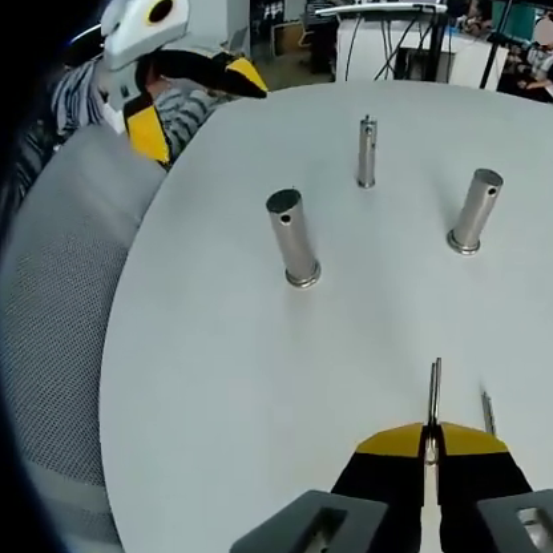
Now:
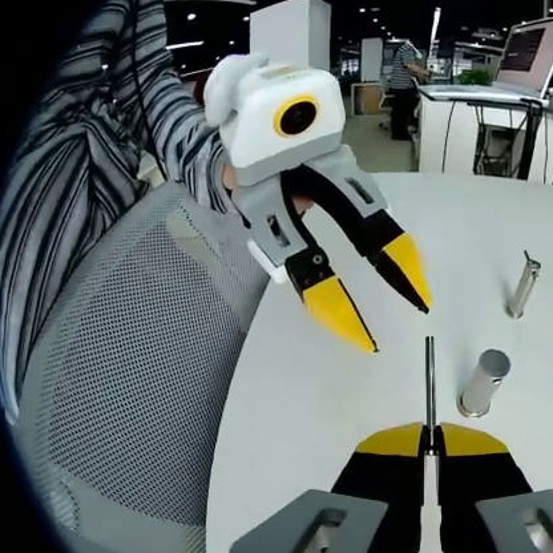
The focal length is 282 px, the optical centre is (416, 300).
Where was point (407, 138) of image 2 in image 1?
[327, 71]
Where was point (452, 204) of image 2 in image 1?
[326, 102]
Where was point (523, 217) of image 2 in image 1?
[401, 105]
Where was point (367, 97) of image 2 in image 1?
[287, 37]
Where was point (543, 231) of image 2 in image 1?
[421, 115]
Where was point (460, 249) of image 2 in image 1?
[321, 135]
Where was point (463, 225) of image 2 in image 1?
[331, 117]
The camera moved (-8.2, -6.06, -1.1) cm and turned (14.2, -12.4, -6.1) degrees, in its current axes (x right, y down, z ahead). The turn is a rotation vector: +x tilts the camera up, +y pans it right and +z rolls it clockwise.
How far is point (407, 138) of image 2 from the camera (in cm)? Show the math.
Same point in image 1: (327, 71)
Lens distortion: too large to triangulate
Depth: about 332.9 cm
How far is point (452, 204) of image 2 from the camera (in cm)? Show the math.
Same point in image 1: (326, 102)
Lens distortion: too large to triangulate
Depth: about 42.0 cm
